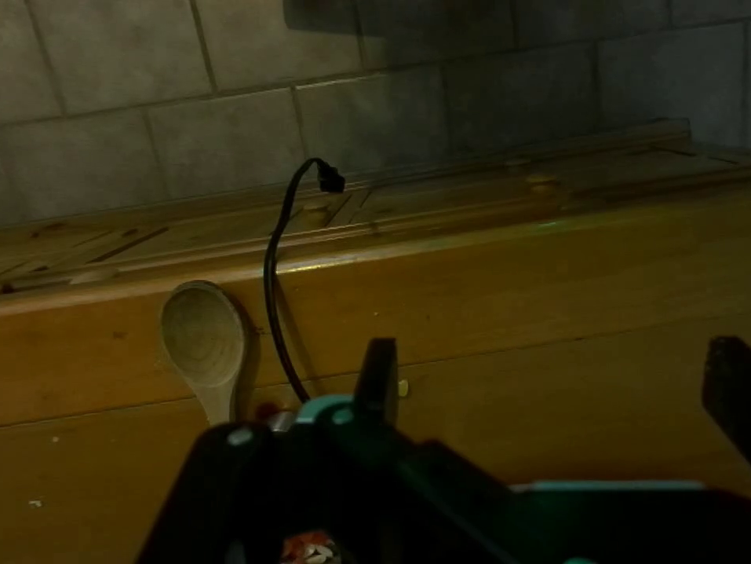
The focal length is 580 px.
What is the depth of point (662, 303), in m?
0.40
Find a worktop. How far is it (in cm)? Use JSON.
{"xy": [567, 290], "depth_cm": 39.5}
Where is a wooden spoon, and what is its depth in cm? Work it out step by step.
Location: (203, 337)
Edges: (169, 360), (246, 343)
Span in the image = √((246 - 169)² + (360 - 343)²) = 79 px
Actual span ≈ 5.1 cm
Distance from the camera = focal length × actual span / span in the image = 580 × 5.1 / 79 = 37.4 cm
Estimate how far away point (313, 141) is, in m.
0.75
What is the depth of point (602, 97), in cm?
74.4
